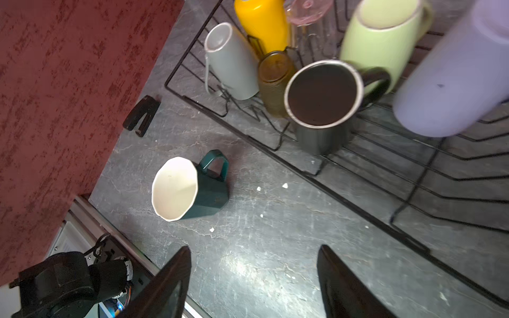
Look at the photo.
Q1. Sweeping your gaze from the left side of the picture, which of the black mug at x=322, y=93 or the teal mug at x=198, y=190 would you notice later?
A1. the black mug

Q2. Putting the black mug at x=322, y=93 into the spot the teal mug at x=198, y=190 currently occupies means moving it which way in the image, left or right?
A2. left

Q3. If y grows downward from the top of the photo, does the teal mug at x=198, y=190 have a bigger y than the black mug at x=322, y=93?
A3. yes

